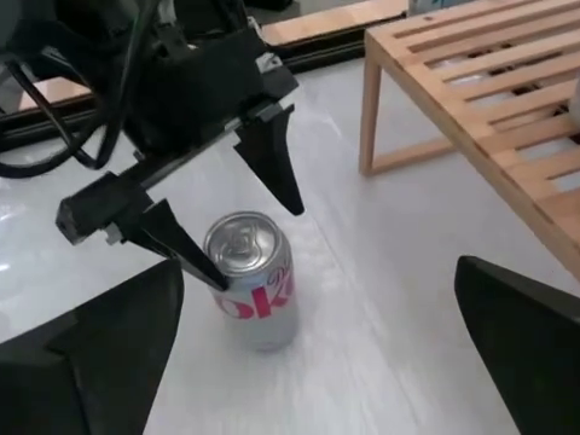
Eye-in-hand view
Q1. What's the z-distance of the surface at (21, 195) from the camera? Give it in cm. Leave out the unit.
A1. 50.9

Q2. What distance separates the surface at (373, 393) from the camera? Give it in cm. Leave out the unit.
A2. 31.6

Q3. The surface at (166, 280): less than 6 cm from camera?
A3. no

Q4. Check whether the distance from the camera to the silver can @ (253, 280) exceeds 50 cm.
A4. no

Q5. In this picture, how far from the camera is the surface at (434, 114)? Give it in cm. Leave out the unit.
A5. 28.1

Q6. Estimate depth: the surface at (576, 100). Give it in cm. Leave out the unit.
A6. 24.4

